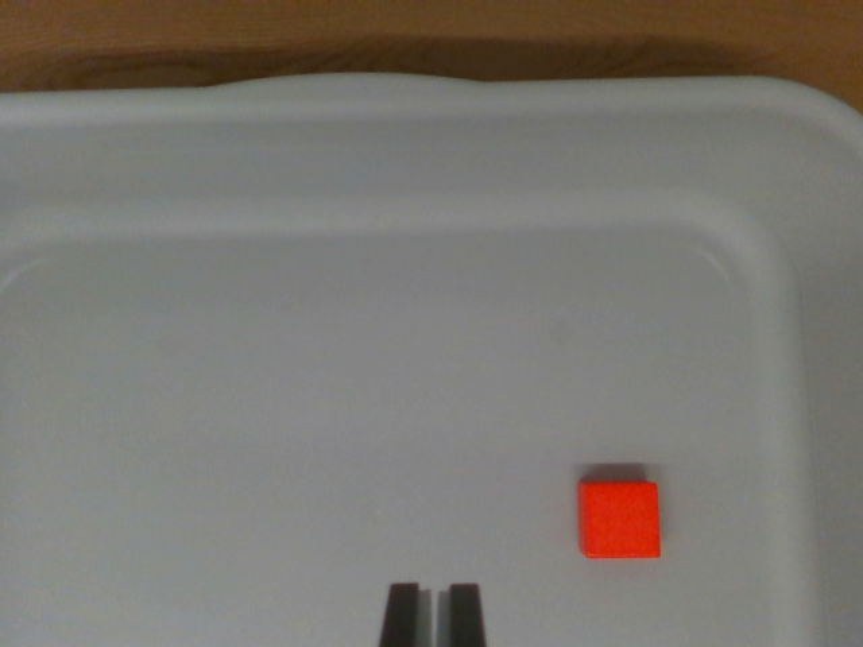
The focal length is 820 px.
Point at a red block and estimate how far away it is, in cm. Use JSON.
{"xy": [618, 512], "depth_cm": 49.7}
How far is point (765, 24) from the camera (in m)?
0.547
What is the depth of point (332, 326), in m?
0.521
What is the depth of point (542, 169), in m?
0.512
